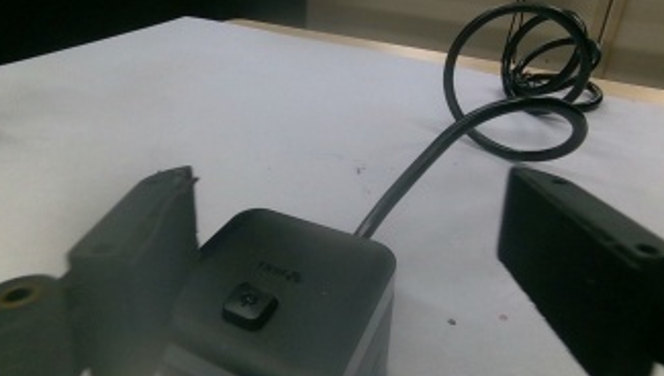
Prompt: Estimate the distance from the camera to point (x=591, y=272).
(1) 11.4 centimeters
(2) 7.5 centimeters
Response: (2) 7.5 centimeters

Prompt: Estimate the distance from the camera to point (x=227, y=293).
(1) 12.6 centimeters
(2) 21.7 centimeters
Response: (1) 12.6 centimeters

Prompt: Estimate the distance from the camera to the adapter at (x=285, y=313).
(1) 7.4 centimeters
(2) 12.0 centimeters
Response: (2) 12.0 centimeters

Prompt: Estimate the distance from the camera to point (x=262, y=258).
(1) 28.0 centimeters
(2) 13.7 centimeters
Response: (2) 13.7 centimeters

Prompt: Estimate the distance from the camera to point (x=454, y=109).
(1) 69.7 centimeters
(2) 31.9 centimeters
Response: (2) 31.9 centimeters

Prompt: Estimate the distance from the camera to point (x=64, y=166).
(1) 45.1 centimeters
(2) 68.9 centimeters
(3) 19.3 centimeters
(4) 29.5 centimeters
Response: (4) 29.5 centimeters

